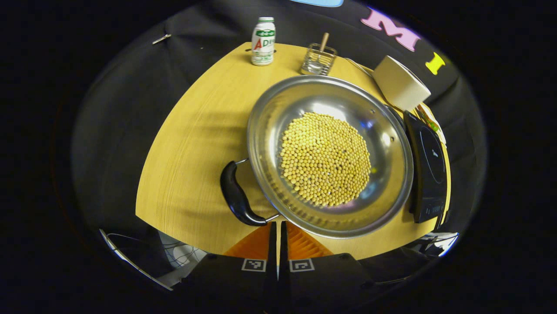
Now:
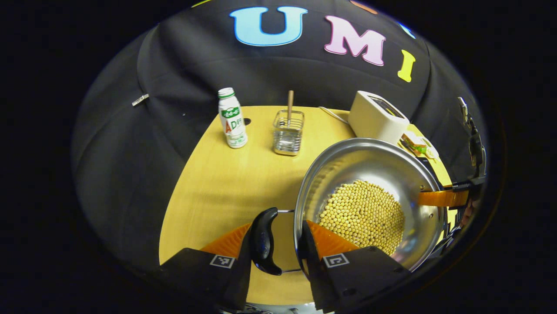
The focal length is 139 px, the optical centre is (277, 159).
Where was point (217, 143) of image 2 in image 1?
[238, 62]
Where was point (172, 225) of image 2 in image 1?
[170, 137]
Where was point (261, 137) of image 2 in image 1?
[287, 61]
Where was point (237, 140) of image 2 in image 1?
[264, 57]
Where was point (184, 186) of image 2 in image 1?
[195, 97]
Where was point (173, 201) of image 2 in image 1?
[179, 112]
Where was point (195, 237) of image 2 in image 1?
[194, 147]
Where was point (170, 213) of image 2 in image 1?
[171, 124]
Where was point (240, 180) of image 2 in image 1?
[261, 93]
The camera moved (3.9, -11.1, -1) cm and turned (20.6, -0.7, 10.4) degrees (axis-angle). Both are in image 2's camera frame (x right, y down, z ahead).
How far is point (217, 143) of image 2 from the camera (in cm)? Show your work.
In image 1: (238, 62)
Lens distortion: too large to triangulate
Depth ≈ 43.0 cm
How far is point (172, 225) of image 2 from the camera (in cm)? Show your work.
In image 1: (170, 137)
Lens distortion: too large to triangulate
Depth ≈ 22.5 cm
